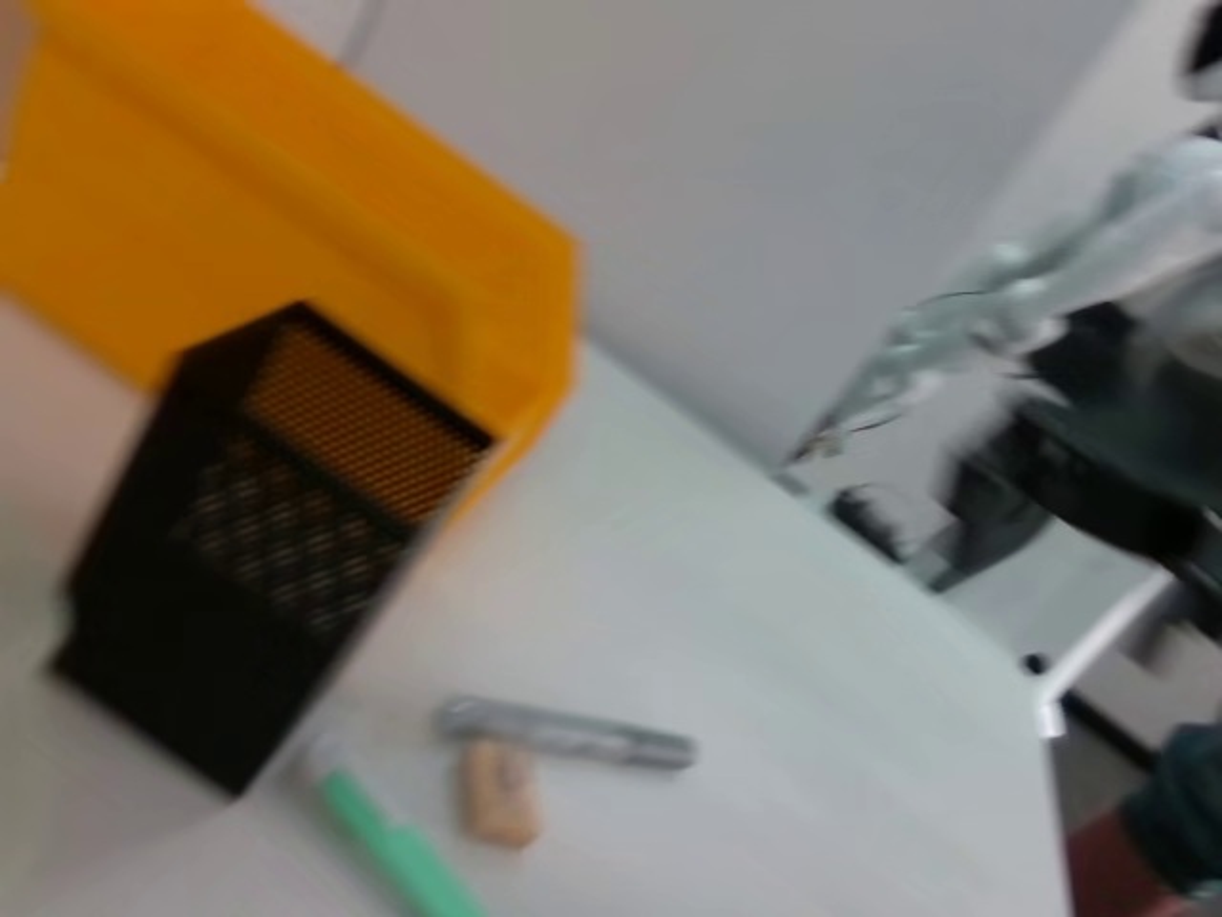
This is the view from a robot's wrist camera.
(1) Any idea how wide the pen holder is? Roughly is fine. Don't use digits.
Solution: Seventy millimetres
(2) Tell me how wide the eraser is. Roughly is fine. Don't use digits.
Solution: Twenty-five millimetres
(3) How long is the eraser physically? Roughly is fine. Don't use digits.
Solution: Thirty-five millimetres
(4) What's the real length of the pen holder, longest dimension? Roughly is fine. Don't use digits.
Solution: One hundred twenty-two millimetres
